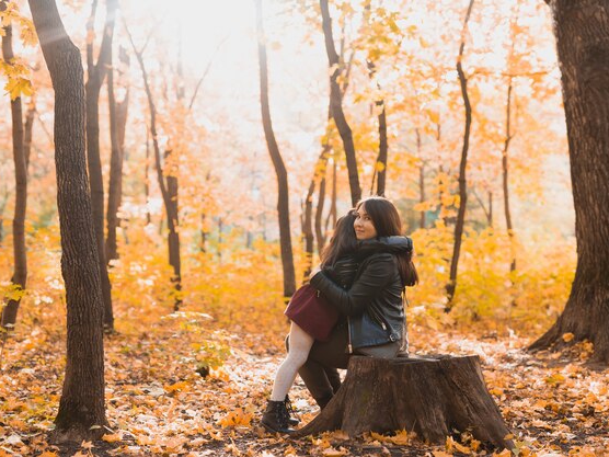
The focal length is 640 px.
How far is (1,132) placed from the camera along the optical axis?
26178mm

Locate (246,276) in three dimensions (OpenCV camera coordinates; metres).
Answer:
(-1.58, 1.33, 17.49)

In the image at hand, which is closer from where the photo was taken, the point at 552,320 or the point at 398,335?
the point at 398,335

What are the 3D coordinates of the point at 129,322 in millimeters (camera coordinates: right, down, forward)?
(-3190, 1720, 11564)

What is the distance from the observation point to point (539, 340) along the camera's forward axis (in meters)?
8.34

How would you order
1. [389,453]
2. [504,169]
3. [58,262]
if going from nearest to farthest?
[389,453], [58,262], [504,169]

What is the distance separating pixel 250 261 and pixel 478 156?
876 centimetres

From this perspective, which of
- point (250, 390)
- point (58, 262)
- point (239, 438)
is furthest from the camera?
point (58, 262)

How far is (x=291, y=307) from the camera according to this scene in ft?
15.6

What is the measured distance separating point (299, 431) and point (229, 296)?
1142cm

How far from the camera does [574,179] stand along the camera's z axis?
302 inches

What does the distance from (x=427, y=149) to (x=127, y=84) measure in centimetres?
1150

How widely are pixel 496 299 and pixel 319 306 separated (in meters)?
8.58

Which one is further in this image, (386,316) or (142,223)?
(142,223)

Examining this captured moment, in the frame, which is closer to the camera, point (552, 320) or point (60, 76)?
point (60, 76)

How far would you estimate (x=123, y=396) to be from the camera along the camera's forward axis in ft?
21.0

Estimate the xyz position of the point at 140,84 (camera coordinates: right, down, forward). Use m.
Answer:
(-5.31, -4.65, 20.54)

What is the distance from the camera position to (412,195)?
2042 centimetres

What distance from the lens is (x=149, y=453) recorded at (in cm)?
447

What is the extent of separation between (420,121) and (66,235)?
1226cm

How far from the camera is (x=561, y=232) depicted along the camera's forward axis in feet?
121

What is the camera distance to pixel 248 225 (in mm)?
36574

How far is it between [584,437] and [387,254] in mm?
1981
